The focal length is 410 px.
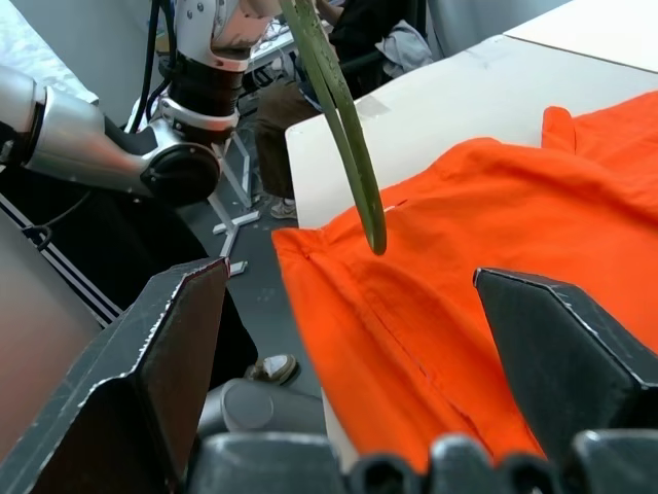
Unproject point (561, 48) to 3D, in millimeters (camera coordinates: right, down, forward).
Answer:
(313, -259, 526)

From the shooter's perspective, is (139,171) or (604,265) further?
(139,171)

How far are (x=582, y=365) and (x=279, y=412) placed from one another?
1.310 feet

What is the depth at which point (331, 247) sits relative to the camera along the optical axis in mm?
372

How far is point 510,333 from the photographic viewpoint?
0.087m

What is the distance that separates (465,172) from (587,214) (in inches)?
4.46

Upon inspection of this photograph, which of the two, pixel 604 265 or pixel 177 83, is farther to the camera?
pixel 177 83

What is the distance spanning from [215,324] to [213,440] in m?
0.044

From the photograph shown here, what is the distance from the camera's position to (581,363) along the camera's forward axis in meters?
0.065

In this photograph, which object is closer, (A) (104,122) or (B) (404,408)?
(B) (404,408)

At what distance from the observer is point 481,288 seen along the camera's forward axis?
0.336ft

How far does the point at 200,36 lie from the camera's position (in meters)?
0.322

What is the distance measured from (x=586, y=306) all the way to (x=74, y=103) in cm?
39.9

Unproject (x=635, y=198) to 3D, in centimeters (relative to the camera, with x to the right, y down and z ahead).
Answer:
(20.5, -3.2, 26.3)

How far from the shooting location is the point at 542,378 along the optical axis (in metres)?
0.075

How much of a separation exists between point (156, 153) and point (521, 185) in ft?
1.052

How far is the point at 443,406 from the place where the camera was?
0.690 feet

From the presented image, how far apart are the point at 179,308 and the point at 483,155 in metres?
0.347

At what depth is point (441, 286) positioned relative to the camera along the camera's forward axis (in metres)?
0.278

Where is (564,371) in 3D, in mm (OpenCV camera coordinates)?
(42, 21, 69)

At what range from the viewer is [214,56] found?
13.27 inches
